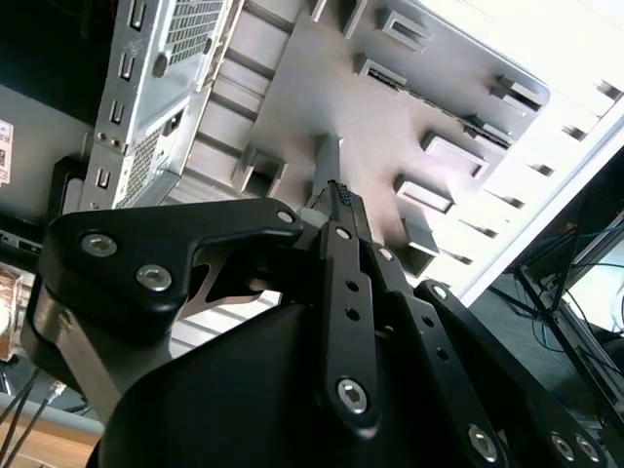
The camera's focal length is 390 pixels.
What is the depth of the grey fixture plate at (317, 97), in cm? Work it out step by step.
Actual span: about 21.4 cm
Edges: (276, 73), (497, 163)
Span in the image = sqrt((497 - 276)^2 + (163 - 73)^2) = 239 px
Depth = focal length * actual span / span in the image = 390 * 21.4 / 239 = 34.9 cm
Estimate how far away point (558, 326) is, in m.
1.06
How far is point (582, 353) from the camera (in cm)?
118.4
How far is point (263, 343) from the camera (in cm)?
7.7
